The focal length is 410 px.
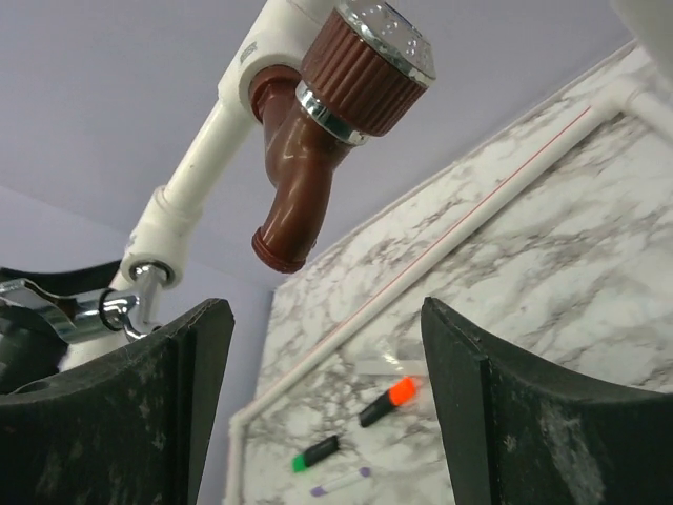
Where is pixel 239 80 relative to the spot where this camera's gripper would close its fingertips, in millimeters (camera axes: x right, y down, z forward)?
(-39, -97, 33)

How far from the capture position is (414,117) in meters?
0.629

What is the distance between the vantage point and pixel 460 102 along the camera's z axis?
1.970ft

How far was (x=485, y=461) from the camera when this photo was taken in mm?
84

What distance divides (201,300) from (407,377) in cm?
61.1

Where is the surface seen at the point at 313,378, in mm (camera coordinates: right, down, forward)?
(-47, 224, 754)

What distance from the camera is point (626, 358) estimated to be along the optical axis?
1.192 feet

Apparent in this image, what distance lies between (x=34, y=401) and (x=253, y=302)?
3.399 feet

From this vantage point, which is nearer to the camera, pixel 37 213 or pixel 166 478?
pixel 166 478

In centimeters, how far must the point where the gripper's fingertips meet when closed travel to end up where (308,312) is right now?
73.2

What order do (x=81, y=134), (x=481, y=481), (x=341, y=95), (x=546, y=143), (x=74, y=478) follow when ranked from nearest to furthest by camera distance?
(x=74, y=478), (x=481, y=481), (x=341, y=95), (x=546, y=143), (x=81, y=134)

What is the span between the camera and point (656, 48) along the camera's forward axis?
226mm

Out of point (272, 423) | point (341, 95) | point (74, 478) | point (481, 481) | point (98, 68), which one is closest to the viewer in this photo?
point (74, 478)

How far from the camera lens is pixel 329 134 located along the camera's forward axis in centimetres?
13.1

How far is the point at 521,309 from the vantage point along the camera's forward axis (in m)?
0.469

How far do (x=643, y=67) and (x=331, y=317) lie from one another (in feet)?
1.934

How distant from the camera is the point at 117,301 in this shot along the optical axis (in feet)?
0.784

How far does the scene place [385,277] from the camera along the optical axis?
70.4 cm

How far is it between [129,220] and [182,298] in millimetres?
210

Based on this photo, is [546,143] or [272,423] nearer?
[546,143]

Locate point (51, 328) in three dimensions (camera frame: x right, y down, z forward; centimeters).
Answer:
(-27.2, 6.9, 38.3)

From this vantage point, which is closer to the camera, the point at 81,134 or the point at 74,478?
the point at 74,478

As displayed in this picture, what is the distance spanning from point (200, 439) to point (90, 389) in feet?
0.178

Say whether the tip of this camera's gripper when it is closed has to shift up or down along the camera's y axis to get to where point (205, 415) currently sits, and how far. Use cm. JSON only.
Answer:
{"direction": "down", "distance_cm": 2.8}

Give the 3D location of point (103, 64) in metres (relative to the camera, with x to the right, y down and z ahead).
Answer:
(-0.339, -0.274, 0.585)

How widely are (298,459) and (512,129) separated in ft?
2.004

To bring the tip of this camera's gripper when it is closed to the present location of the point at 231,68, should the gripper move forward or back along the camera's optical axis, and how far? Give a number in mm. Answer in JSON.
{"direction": "forward", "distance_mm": 63}
